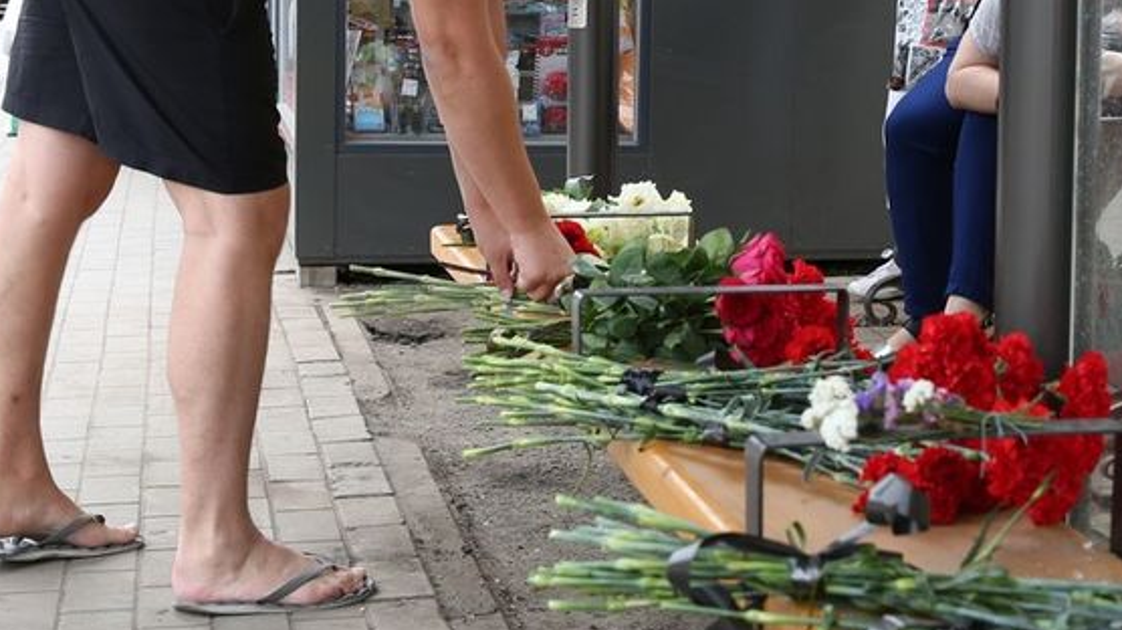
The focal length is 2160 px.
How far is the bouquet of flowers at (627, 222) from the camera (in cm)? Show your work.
Edges: (546, 208), (692, 212)
Actual size ≈ 35.0 cm
Apparent size = √((692 - 546)² + (212 - 208)²) = 146 px
Distance from the camera = focal length · actual size / apparent size = 2160 · 35.0 / 146 = 517.8 cm
